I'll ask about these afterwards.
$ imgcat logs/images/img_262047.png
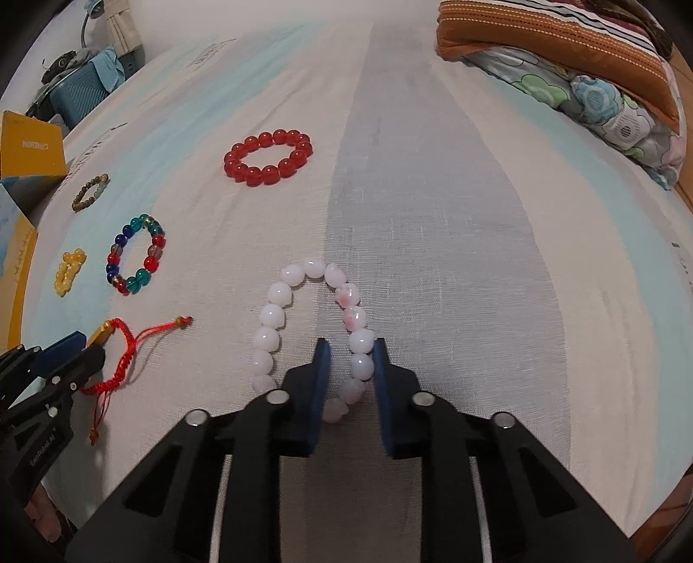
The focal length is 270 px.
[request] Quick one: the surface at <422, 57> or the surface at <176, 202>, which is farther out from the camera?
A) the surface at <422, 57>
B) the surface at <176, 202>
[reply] A) the surface at <422, 57>
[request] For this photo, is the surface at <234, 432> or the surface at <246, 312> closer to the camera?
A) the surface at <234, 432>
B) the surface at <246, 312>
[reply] A) the surface at <234, 432>
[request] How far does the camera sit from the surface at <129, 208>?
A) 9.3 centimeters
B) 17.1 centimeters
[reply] B) 17.1 centimeters
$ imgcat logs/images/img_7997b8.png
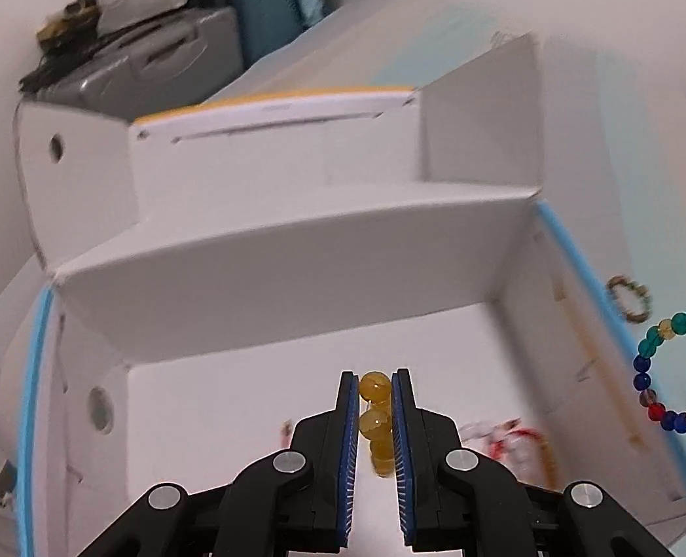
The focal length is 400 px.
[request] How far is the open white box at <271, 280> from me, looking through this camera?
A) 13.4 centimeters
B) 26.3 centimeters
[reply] B) 26.3 centimeters
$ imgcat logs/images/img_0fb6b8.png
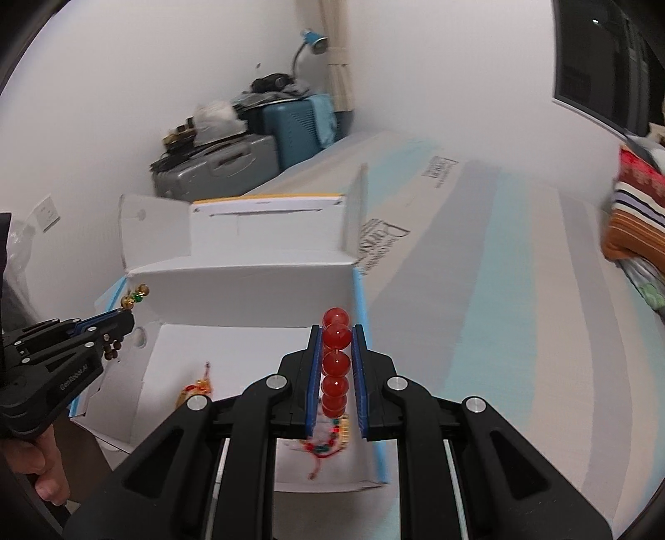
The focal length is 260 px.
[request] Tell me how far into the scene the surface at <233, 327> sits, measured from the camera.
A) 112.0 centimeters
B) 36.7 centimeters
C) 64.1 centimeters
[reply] B) 36.7 centimeters
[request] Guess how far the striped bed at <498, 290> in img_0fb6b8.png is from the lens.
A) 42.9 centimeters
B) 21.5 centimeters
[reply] A) 42.9 centimeters
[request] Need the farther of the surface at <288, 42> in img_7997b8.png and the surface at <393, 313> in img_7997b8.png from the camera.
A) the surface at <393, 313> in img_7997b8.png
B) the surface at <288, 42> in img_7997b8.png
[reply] B) the surface at <288, 42> in img_7997b8.png
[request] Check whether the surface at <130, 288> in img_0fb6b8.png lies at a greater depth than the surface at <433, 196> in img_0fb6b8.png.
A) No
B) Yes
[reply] A) No
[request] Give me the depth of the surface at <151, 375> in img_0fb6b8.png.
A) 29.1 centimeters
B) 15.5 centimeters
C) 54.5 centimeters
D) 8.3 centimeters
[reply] A) 29.1 centimeters
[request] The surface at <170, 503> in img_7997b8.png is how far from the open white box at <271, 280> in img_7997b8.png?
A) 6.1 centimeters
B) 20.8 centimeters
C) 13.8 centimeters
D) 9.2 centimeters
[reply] B) 20.8 centimeters
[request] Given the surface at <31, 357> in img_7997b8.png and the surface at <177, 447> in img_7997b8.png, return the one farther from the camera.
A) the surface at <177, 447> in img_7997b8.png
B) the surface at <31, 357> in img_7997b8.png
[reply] A) the surface at <177, 447> in img_7997b8.png
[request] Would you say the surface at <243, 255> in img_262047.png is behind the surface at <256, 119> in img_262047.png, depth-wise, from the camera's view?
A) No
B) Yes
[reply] A) No
